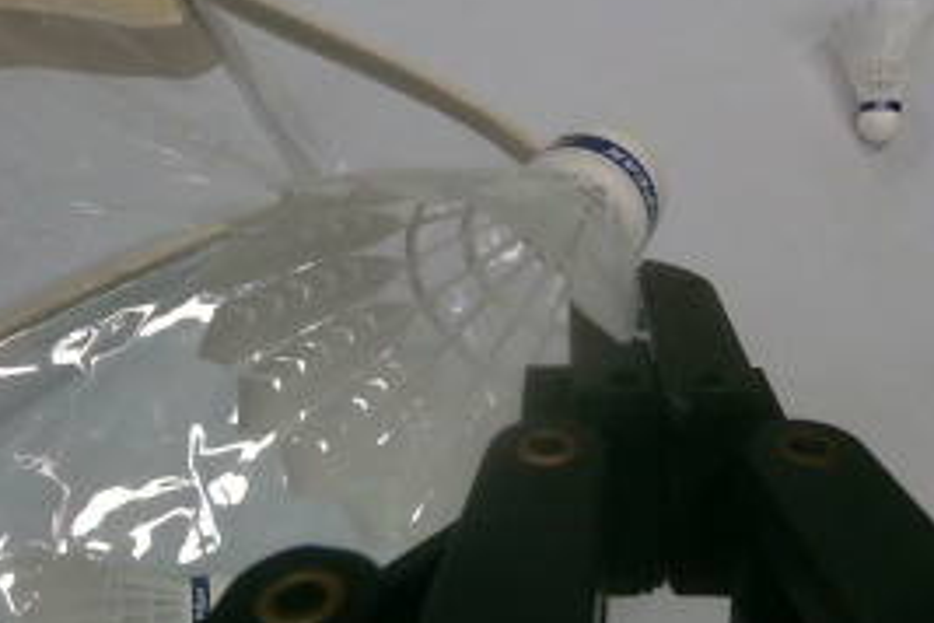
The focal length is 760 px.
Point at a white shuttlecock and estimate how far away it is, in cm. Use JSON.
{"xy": [883, 29], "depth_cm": 45.3}
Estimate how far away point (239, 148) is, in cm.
37.7
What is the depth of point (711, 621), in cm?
36.0
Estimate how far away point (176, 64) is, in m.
0.23
